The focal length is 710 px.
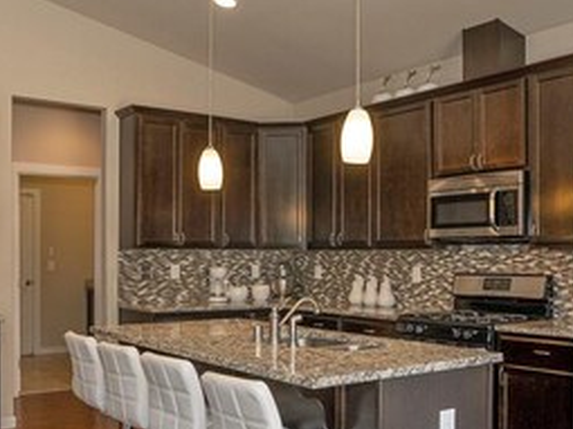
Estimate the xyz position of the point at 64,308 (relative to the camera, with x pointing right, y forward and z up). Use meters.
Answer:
(-2.92, 9.15, -1.25)

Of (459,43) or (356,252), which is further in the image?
(356,252)

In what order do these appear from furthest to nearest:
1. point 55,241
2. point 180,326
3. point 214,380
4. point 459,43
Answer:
point 55,241, point 459,43, point 180,326, point 214,380

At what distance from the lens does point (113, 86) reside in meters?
6.20

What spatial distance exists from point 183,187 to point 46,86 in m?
1.37

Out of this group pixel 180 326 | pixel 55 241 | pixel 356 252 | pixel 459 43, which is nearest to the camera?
pixel 180 326

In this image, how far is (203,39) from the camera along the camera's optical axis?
6167 millimetres

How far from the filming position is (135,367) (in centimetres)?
298

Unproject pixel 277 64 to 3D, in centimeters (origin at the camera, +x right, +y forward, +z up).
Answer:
(-8, 638, 131)

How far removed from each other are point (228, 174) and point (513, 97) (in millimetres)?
2561

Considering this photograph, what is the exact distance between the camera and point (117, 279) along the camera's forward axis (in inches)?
240

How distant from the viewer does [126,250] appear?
6.09 metres

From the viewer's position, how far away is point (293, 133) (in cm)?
654

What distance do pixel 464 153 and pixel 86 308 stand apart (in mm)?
5921

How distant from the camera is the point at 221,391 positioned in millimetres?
2379

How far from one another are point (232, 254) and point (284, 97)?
1685mm

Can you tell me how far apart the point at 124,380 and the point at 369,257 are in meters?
3.53

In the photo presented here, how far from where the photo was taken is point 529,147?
465 cm

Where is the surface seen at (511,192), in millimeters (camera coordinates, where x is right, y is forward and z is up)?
(1480, 4700, 136)

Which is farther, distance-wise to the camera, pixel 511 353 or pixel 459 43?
pixel 459 43

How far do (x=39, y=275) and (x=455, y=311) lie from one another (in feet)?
18.8

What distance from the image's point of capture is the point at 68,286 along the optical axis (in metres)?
9.21

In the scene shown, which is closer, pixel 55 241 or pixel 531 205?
pixel 531 205
